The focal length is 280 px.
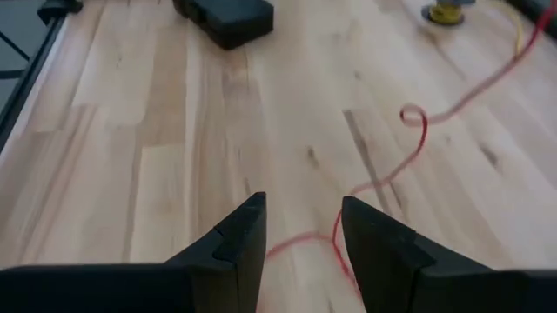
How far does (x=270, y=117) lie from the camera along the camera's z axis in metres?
0.319

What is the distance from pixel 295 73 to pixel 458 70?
219 mm

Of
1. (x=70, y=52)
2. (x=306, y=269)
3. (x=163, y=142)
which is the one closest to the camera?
(x=306, y=269)

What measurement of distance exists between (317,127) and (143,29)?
30.5cm

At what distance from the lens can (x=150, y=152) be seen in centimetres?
28.8

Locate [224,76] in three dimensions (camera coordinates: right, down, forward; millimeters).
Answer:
(-70, -104, 358)

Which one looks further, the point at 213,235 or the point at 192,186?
the point at 192,186

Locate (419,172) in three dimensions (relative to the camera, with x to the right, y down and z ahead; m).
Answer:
(0.139, 0.014, 0.281)

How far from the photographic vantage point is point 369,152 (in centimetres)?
29.4

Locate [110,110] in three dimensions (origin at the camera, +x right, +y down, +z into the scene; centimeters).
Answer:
(-19.3, -5.4, 32.0)

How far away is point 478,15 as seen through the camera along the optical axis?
0.459 metres

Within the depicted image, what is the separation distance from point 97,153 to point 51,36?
24.5 centimetres

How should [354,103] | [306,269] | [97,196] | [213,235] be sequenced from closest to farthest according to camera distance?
[213,235], [306,269], [97,196], [354,103]

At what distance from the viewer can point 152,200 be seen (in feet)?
0.845

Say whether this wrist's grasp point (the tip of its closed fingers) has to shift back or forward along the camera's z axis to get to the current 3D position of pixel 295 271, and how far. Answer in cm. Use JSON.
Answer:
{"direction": "forward", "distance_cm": 11.6}

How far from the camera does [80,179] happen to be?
268mm

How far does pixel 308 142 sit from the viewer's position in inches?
11.80

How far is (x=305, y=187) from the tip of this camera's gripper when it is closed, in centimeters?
16.0

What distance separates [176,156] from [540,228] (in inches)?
13.63

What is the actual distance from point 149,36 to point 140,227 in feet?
0.957

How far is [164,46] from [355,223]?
39.5cm

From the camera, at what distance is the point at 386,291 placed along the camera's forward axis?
0.072m

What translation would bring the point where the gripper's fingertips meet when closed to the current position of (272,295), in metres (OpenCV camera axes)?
(-0.016, 0.086, 0.105)

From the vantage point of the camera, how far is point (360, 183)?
0.895 ft

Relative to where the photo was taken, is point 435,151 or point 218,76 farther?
point 218,76

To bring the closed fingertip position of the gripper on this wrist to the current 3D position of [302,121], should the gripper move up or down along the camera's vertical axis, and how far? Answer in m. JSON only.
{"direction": "up", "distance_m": 0.060}

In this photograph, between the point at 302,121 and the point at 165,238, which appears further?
the point at 302,121
